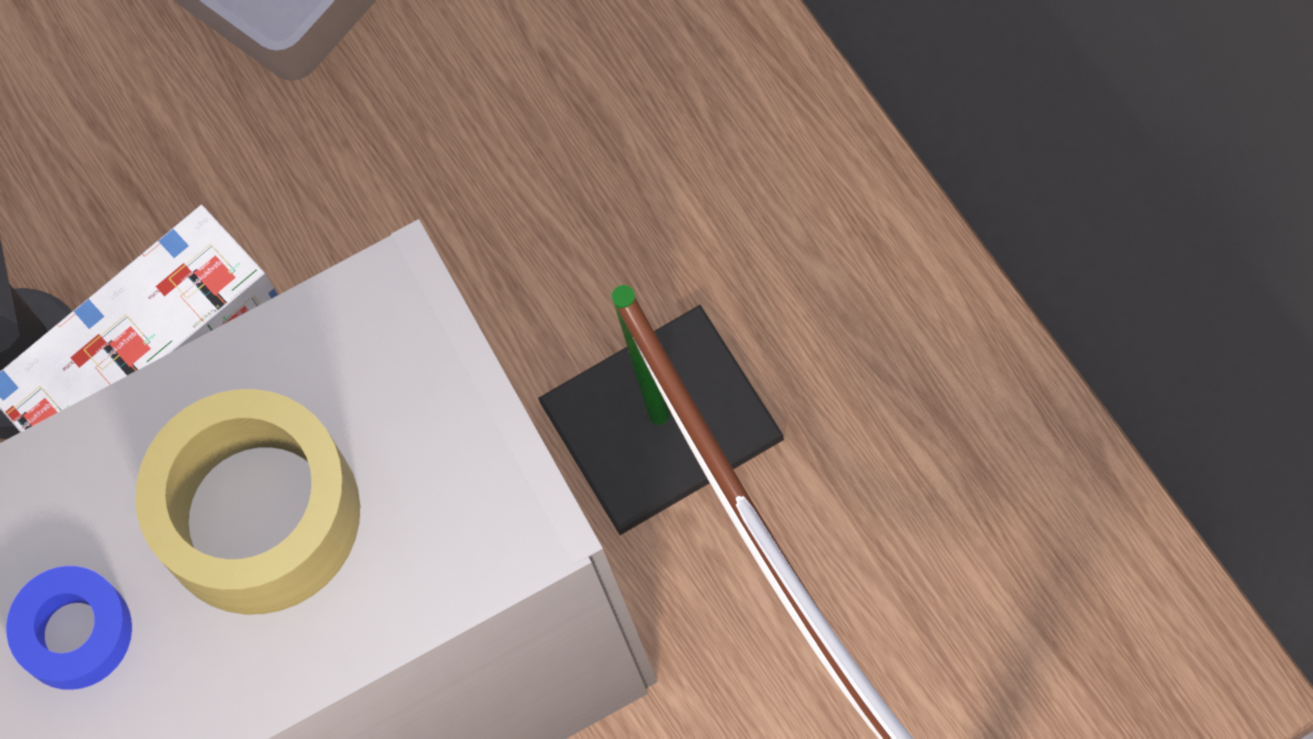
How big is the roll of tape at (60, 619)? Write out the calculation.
True size ~ 6.5 cm
Opposite edges: (25, 584), (112, 670)
Apparent size = sqrt((112 - 25)**2 + (670 - 584)**2) = 122 px
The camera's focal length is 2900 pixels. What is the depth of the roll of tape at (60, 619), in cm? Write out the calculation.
Distance from the camera = focal length * true size / apparent size = 2900 * 6.5 / 122 = 154.5 cm
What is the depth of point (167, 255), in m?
1.66
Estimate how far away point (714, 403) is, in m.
1.80
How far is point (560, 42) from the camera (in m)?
1.92
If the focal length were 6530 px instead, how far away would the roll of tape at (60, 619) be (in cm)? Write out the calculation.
Distance from the camera = focal length * true size / apparent size = 6530 * 6.5 / 122 = 347.9 cm
